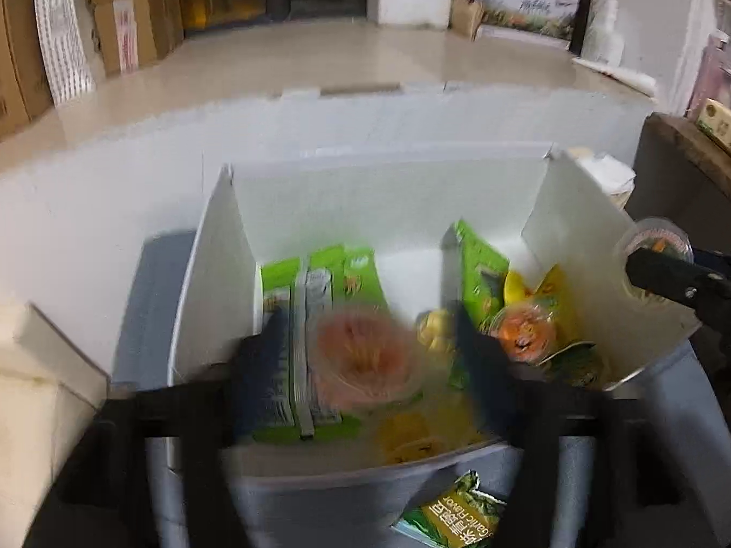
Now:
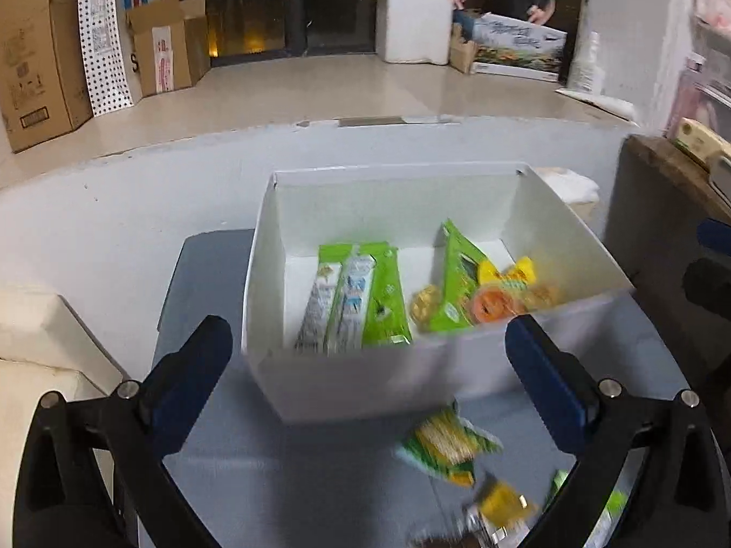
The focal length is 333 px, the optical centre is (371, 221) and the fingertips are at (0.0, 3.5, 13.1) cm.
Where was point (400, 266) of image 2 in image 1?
[398, 276]
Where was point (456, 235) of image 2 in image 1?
[472, 241]
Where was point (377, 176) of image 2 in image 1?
[366, 163]
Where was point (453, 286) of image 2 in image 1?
[472, 314]
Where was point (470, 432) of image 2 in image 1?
[491, 510]
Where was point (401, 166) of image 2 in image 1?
[398, 150]
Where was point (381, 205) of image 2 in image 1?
[369, 197]
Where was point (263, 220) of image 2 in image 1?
[208, 226]
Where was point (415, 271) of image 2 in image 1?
[420, 283]
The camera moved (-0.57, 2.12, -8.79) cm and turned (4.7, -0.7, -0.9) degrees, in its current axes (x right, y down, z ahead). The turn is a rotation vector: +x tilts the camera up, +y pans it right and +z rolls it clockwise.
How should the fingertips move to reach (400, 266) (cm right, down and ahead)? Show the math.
In image 1: (398, 276)
Lens distortion: small
Without the rotation = (398, 276) rotated by (-4.7, 0.7, 0.9) degrees = (402, 305)
Parallax in y = 305 − 266 = 39 px
Pixels from centre = 305 − 221 = 84 px
Depth = (focal length × move down − pixels from centre × move ahead) / parallax = (333 × 2.12 − 84 × (-8.79)) / 39 = (705.96 − (-738.36)) / 39 = 1444.32 / 39 = 37.0 cm
Right of the camera = (x − centre x) × depth / focal length = (400 − 371) × 37.0 / 333 = 3.2 cm
Down from the camera = (y − centre y) × depth / focal length = (266 − 221) × 37.0 / 333 = 5.0 cm
Offset = (right, down, depth) − fingertips = (3.2, 5.0, 37.0) − (0.0, 3.5, 13.1) = (3.2, 1.5, 23.9) cm
Between the fingers? no
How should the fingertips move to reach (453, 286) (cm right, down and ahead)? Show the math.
In image 1: (472, 314)
Lens distortion: small
Without the rotation = (472, 314) rotated by (-4.7, 0.7, 0.9) degrees = (478, 346)
Parallax in y = 346 − 286 = 60 px
Pixels from centre = 346 − 221 = 125 px
Depth = (focal length × move down − pixels from centre × move ahead) / parallax = (333 × 2.12 − 125 × (-8.79)) / 60 = (705.96 − (-1098.75)) / 60 = 1804.71 / 60 = 30.1 cm
Right of the camera ≈ 7.7 cm
Down from the camera ≈ 6.1 cm
Offset = (right, down, depth) − fingertips = (7.7, 6.1, 30.1) − (0.0, 3.5, 13.1) = (7.7, 2.6, 17.0) cm
Between the fingers? no
